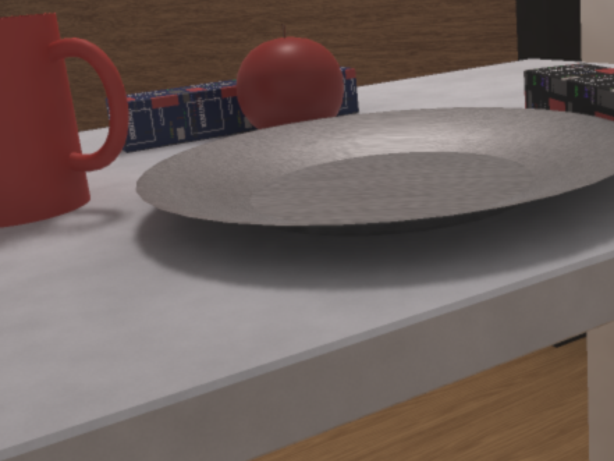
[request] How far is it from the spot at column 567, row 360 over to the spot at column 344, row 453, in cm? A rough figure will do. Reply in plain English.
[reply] Straight-line distance, the spot at column 567, row 360 to the spot at column 344, row 453: 68 cm.
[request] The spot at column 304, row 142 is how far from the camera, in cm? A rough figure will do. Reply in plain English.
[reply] Measured from the camera, the spot at column 304, row 142 is 52 cm away.
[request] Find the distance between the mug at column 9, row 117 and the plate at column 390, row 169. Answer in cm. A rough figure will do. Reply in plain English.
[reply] From the mug at column 9, row 117 to the plate at column 390, row 169 it is 20 cm.
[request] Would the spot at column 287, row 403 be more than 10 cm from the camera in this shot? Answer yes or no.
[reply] yes
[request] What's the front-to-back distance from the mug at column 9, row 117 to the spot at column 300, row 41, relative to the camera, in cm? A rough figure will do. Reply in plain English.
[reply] Along the optical axis, the spot at column 300, row 41 lies beyond the mug at column 9, row 117 by 15 cm.
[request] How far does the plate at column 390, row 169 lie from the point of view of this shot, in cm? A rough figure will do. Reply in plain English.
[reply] The scene depth at the plate at column 390, row 169 is 46 cm.
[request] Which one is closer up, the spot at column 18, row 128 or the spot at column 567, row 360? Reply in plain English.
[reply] When the spot at column 18, row 128 and the spot at column 567, row 360 are compared by distance to the camera, the closer is the spot at column 18, row 128.
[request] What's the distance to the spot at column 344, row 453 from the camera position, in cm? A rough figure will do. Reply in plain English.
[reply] Looking through the camera, the spot at column 344, row 453 is about 184 cm away.
